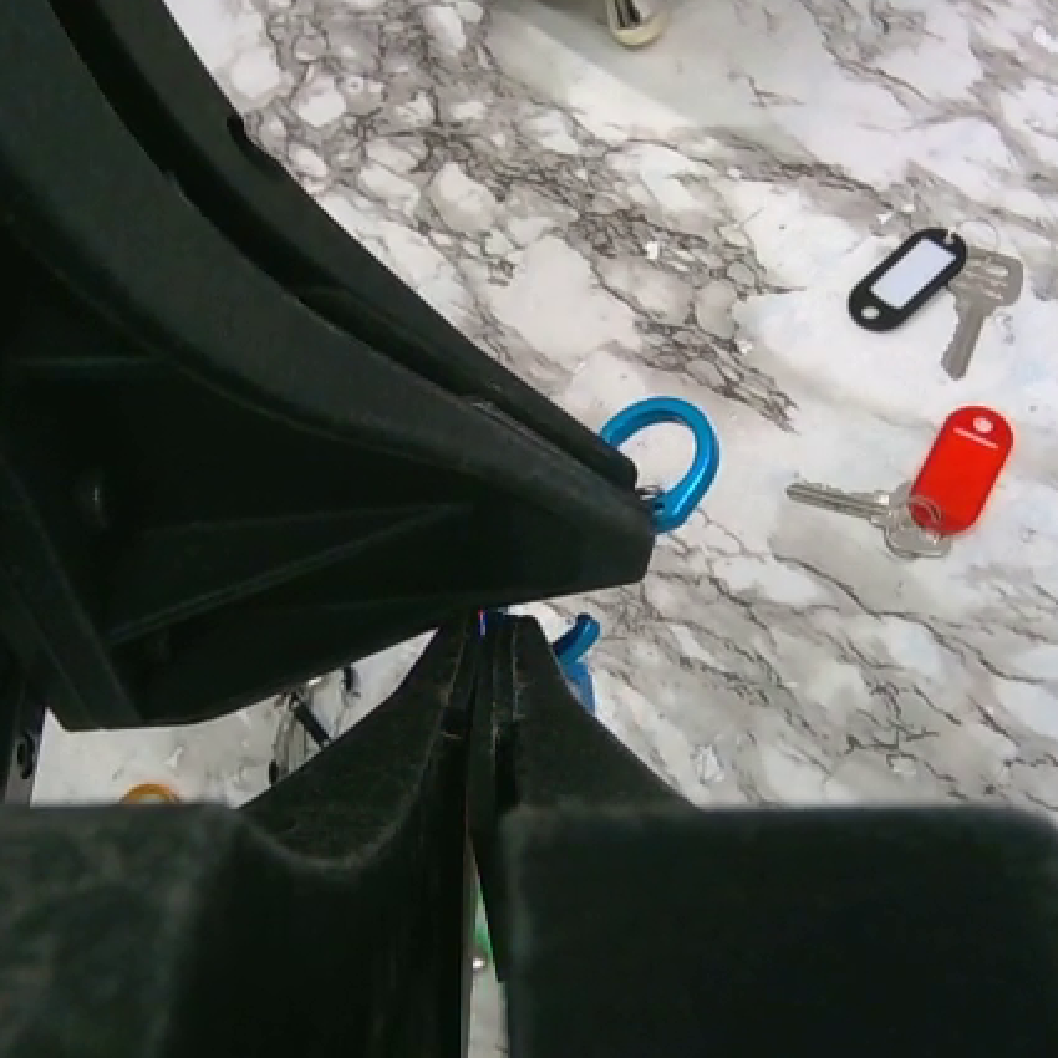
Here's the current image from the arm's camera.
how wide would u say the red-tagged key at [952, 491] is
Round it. 2cm wide.
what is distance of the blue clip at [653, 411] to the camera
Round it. It's roughly 17cm from the lens.
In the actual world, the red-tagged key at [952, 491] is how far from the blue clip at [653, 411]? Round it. ~18cm
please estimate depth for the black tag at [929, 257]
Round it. It's roughly 35cm from the lens.
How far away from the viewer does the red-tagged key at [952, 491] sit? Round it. It's about 31cm away.
